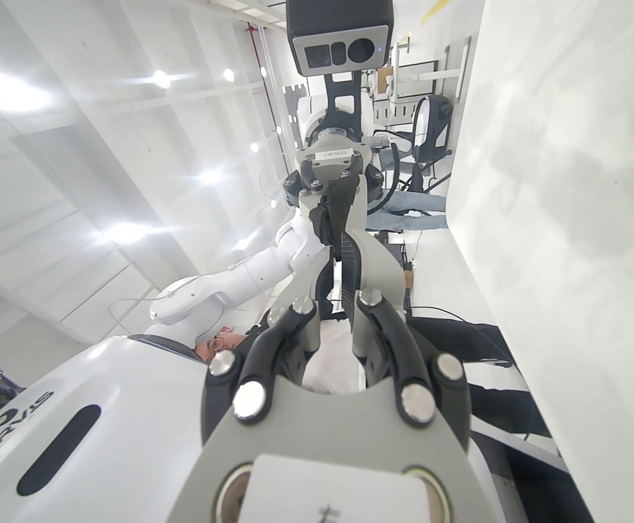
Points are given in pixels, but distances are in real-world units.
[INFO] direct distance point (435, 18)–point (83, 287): 6.5 m
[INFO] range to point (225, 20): 4.5 m
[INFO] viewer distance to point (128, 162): 3.4 m
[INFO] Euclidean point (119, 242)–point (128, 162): 1.3 m
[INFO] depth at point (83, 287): 3.3 m
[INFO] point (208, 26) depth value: 4.3 m
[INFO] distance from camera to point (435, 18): 3.1 m
